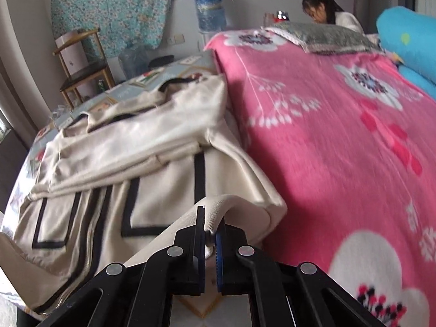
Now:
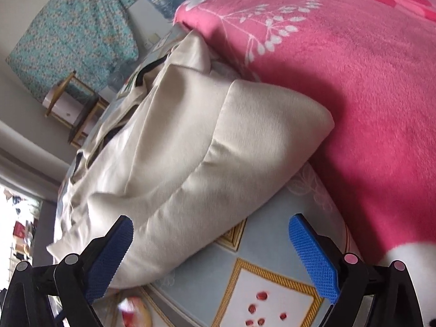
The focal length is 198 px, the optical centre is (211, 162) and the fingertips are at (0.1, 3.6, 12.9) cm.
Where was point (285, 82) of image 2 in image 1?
[263, 153]
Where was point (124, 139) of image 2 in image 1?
[133, 128]
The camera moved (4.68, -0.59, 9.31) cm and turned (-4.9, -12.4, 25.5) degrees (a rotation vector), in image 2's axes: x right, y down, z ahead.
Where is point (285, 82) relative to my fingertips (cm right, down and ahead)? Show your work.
Same point in image 1: (263, 153)
Lens distortion: too large to triangulate
Estimated depth: about 16.9 cm
Right of the camera: about 7.0 cm
Down from the camera: about -7.7 cm
Offset = (right, down, depth) - fingertips = (7.0, -7.7, 16.9) - (0.1, 3.6, 12.9) = (6.9, -11.3, 4.0) cm
Would closing now pinch that exact spot? no
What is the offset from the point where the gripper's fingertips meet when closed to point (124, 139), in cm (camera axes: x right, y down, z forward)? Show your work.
Same point in image 1: (133, 128)
Lens distortion: small
Without the rotation = (133, 128) rotated by (4.9, 12.4, -25.5) degrees = (167, 140)
Disparity in x = 167 - 124 = 43 px
Pixels from centre = 167 - 211 = -44 px
Depth = (focal length * move right - pixels from centre * move ahead) / disparity = (198 * 4.68 - (-44) * 9.31) / 43 = (926.64 - (-409.64)) / 43 = 1336.28 / 43 = 31.1 cm
Right of the camera: about -14.9 cm
Down from the camera: about -3.9 cm
Offset = (right, down, depth) - fingertips = (-14.9, -3.9, 31.1) - (0.1, 3.6, 12.9) = (-15.0, -7.5, 18.2) cm
Would closing now pinch that exact spot? no
